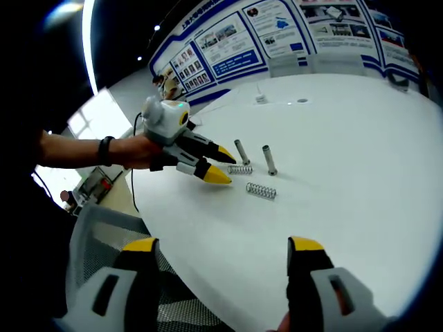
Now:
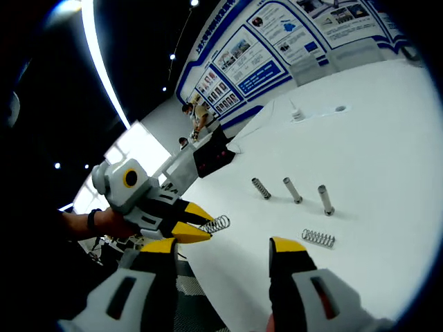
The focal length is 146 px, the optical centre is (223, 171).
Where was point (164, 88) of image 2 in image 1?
[139, 58]
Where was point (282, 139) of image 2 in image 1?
[241, 116]
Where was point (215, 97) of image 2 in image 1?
[187, 74]
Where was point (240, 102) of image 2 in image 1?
[210, 83]
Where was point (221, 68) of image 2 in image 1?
[200, 47]
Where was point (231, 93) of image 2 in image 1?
[204, 72]
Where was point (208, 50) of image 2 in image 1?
[193, 27]
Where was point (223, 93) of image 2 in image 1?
[196, 71]
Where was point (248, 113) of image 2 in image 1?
[215, 94]
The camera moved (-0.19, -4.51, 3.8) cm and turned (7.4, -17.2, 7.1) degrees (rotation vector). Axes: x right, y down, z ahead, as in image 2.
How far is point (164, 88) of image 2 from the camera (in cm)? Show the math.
Match in image 1: (139, 58)
Lens distortion: too large to triangulate
Depth by eye ≈ 368.2 cm
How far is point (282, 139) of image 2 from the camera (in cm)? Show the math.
Match in image 1: (241, 116)
Lens distortion: too large to triangulate
Depth by eye ≈ 45.5 cm
